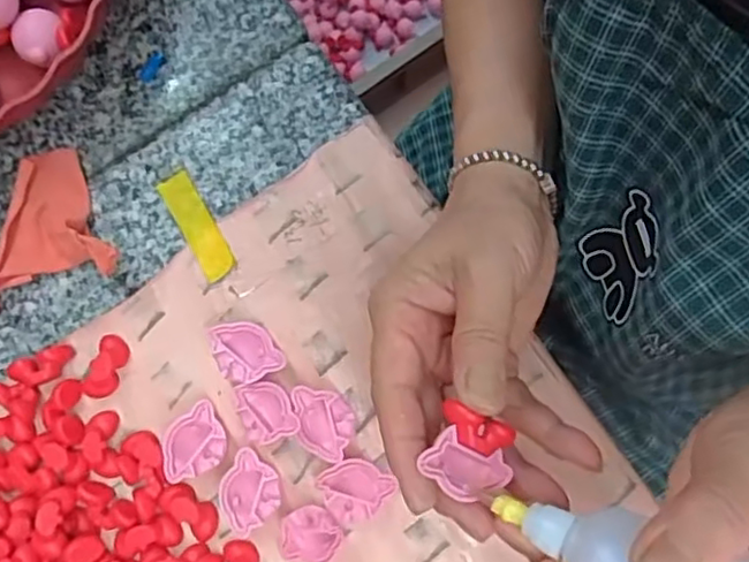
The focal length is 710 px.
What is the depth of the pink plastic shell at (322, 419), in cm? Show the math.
Edges: (327, 389), (327, 461)
Physical span ≈ 3.4 cm
Apparent span = 461 - 389 = 72 px
Depth = focal length × physical span / apparent span = 710 × 3.4 / 72 = 33.5 cm
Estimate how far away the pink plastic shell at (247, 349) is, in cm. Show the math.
Edges: (228, 322), (257, 381)
Physical span ≈ 3.2 cm
Apparent span = √((257 - 228)² + (381 - 322)²) = 66 px
Depth = focal length × physical span / apparent span = 710 × 3.2 / 66 = 34.4 cm
